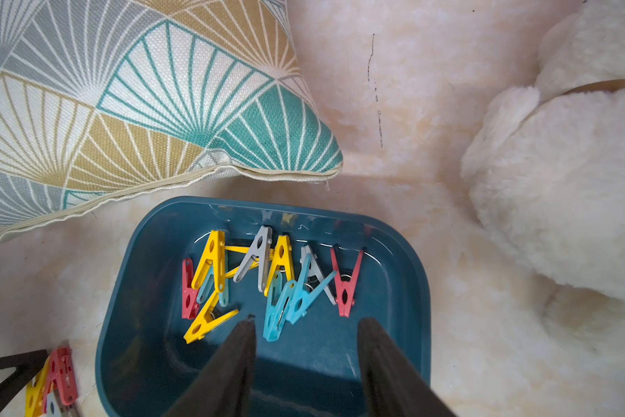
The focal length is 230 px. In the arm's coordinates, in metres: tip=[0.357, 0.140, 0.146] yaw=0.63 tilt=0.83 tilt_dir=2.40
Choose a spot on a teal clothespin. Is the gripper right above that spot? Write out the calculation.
Teal clothespin: pixel (302, 296)
Going straight down, the gripper lands at: (333, 314)
Error right in the image ≈ -0.025 m
Error up in the image ≈ 0.015 m
Image right, in the arm's axes = (cos(yaw), sin(yaw)) = (cos(0.63), sin(0.63)) = (0.808, 0.589)
Image up, in the arm's axes = (-sin(yaw), cos(yaw)) = (-0.589, 0.808)
Move = error right * image right + error up * image up = -0.025 * (0.808, 0.589) + 0.015 * (-0.589, 0.808) = (-0.029, -0.003) m
Goal = tip + move = (0.357, 0.140) + (-0.029, -0.003) = (0.328, 0.137) m
Distance to move = sqrt((-0.029)^2 + (-0.003)^2) = 0.029 m
Lined up (within 0.02 m)? 0.029 >= 0.02, so no
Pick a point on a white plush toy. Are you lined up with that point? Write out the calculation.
White plush toy: pixel (548, 162)
Going straight down, the gripper lands at: (333, 314)
Error right in the image ≈ 0.130 m
Error up in the image ≈ 0.081 m
Image right, in the arm's axes = (cos(yaw), sin(yaw)) = (cos(0.63), sin(0.63)) = (0.808, 0.589)
Image up, in the arm's axes = (-sin(yaw), cos(yaw)) = (-0.589, 0.808)
Move = error right * image right + error up * image up = 0.130 * (0.808, 0.589) + 0.081 * (-0.589, 0.808) = (0.057, 0.142) m
Goal = tip + move = (0.357, 0.140) + (0.057, 0.142) = (0.414, 0.282) m
Distance to move = sqrt(0.057^2 + 0.142^2) = 0.153 m
Lined up (within 0.02 m)? 0.153 >= 0.02, so no
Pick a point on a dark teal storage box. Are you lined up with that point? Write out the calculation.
Dark teal storage box: pixel (147, 364)
Going straight down, the gripper lands at: (333, 314)
Error right in the image ≈ -0.170 m
Error up in the image ≈ -0.042 m
Image right, in the arm's axes = (cos(yaw), sin(yaw)) = (cos(0.63), sin(0.63)) = (0.808, 0.589)
Image up, in the arm's axes = (-sin(yaw), cos(yaw)) = (-0.589, 0.808)
Move = error right * image right + error up * image up = -0.170 * (0.808, 0.589) + (-0.042) * (-0.589, 0.808) = (-0.113, -0.134) m
Goal = tip + move = (0.357, 0.140) + (-0.113, -0.134) = (0.244, 0.006) m
Distance to move = sqrt((-0.113)^2 + (-0.134)^2) = 0.175 m
Lined up (within 0.02 m)? 0.175 >= 0.02, so no
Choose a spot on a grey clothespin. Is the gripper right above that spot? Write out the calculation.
Grey clothespin: pixel (314, 271)
Going straight down, the gripper lands at: (333, 314)
Error right in the image ≈ -0.017 m
Error up in the image ≈ 0.035 m
Image right, in the arm's axes = (cos(yaw), sin(yaw)) = (cos(0.63), sin(0.63)) = (0.808, 0.589)
Image up, in the arm's axes = (-sin(yaw), cos(yaw)) = (-0.589, 0.808)
Move = error right * image right + error up * image up = -0.017 * (0.808, 0.589) + 0.035 * (-0.589, 0.808) = (-0.034, 0.018) m
Goal = tip + move = (0.357, 0.140) + (-0.034, 0.018) = (0.323, 0.158) m
Distance to move = sqrt((-0.034)^2 + 0.018^2) = 0.038 m
Lined up (within 0.02 m)? 0.038 >= 0.02, so no
